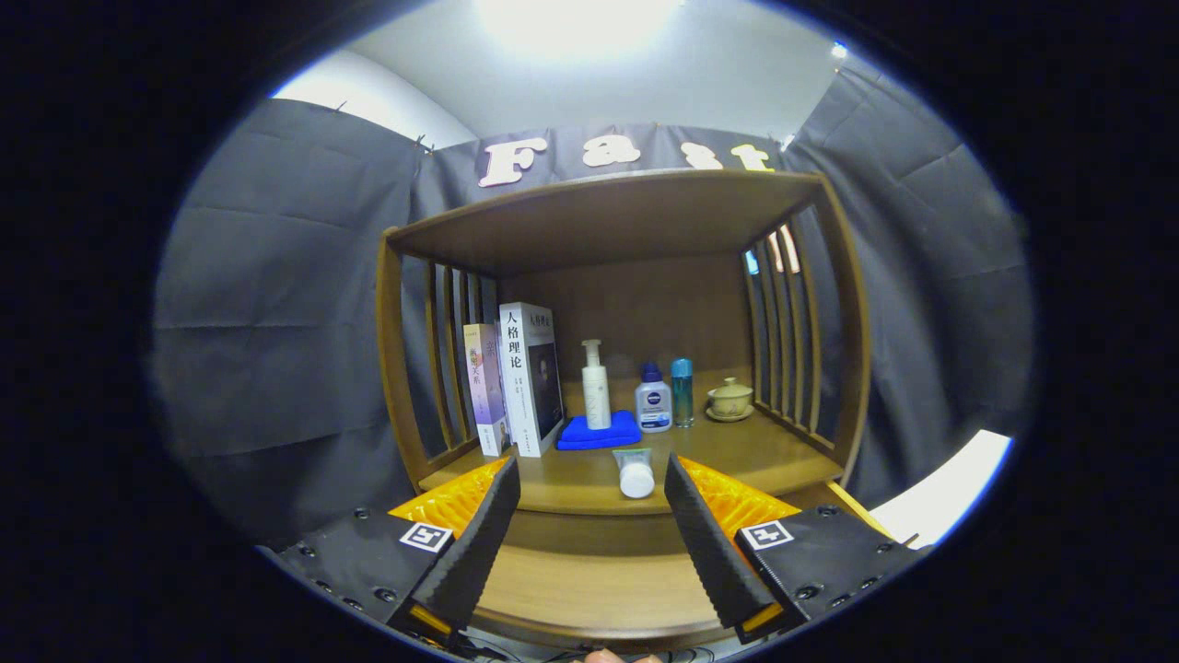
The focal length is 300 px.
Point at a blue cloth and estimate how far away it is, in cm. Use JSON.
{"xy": [578, 438], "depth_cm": 46.0}
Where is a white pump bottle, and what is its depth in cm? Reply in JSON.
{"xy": [595, 389], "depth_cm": 51.9}
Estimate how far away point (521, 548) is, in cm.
31.2
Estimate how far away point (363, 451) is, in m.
0.64
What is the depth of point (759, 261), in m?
0.48
